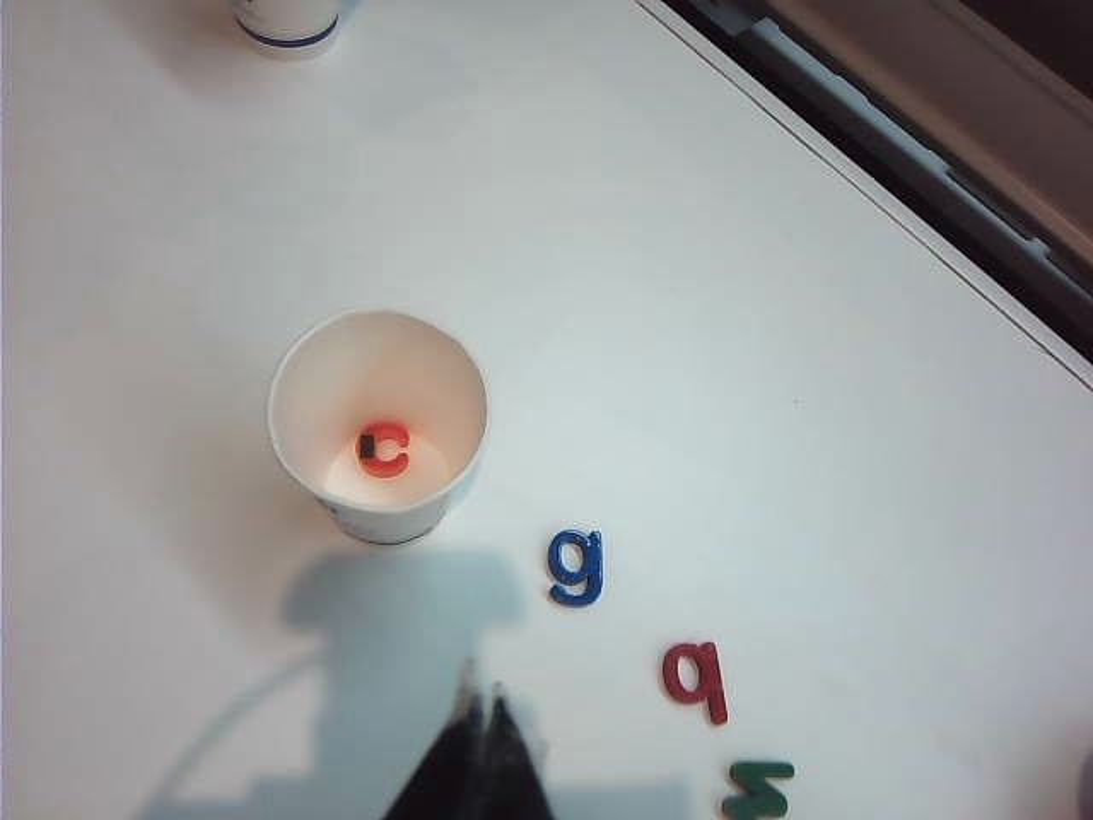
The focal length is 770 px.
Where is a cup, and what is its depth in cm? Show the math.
Position in the image: (294, 29)
Edge pixels: (241, 28), (335, 28)
Size in the image = 335 - 241 = 94 px
Actual size ≈ 4.8 cm
Depth = focal length * actual size / size in the image = 770 * 4.8 / 94 = 39.3 cm
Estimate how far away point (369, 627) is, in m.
0.306
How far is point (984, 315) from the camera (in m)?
0.429
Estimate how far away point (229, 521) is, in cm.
31.4
